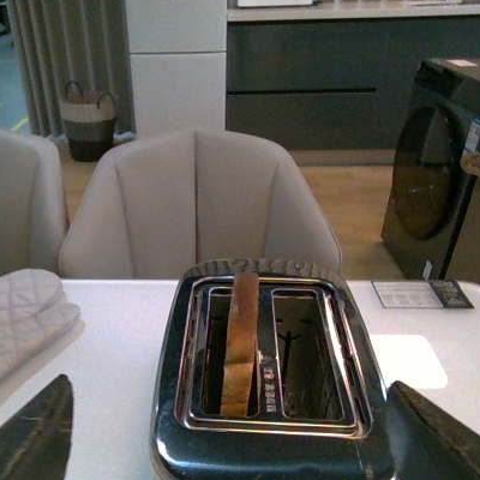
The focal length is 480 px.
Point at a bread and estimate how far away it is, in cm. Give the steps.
Position in the image: (240, 342)
Edges: (225, 343), (255, 345)
Span in pixels = sqrt((255 - 225)**2 + (345 - 343)**2) = 30 px
Physical span ~ 1.9 cm
Distance = focal length * physical span / span in pixels = 480 * 1.9 / 30 = 30.4 cm
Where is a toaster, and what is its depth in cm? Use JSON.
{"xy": [271, 473], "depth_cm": 26.4}
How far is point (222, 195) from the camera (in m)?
0.909
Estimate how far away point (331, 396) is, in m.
0.339
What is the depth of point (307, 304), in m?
0.417
